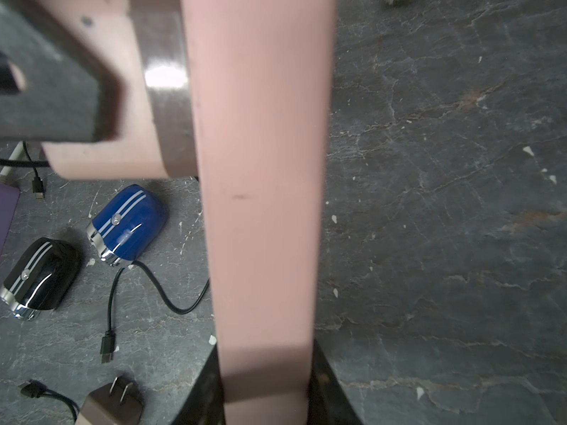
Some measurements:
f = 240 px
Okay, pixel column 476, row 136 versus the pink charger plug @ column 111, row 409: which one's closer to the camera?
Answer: The pink charger plug @ column 111, row 409, I think.
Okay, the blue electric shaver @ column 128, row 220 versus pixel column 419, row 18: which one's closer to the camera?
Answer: The blue electric shaver @ column 128, row 220, I think.
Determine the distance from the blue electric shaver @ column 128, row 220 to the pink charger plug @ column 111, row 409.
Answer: It comes to 14.0 cm.
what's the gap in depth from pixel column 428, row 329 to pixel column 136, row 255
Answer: by 3.6 cm
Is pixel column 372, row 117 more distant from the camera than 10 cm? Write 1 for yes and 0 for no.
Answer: 1
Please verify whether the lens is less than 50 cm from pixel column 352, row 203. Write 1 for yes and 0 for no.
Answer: 1
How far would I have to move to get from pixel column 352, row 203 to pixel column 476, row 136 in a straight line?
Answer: Roughly 11.4 cm in a straight line.
